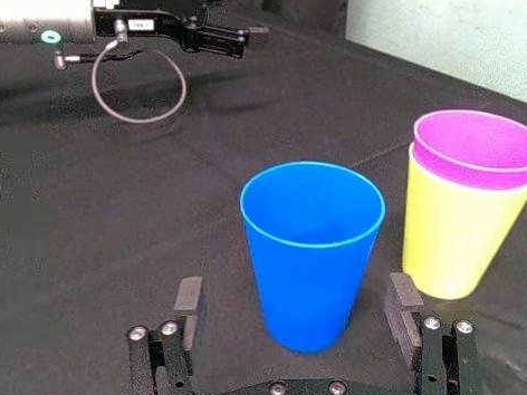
I need the width of the blue cup seen at 310,254. [cm] Tell me briefly.
=> The blue cup seen at 310,254 measures 5.5 cm across.
Based on this photo, what's the distance between the blue cup seen at 310,254 and the purple cup seen at 480,146? [cm] Answer in a sentence.
=> The vector from the blue cup seen at 310,254 to the purple cup seen at 480,146 has a length of 13.5 cm.
How long is the blue cup seen at 310,254 physically? [cm] Answer in a sentence.
=> Based on the photo, the length of the blue cup seen at 310,254 is estimated at 9.0 cm.
depth of the yellow-green cup seen at 459,230
[cm] Answer in a sentence.
=> The yellow-green cup seen at 459,230 is at a depth of 21.3 cm.
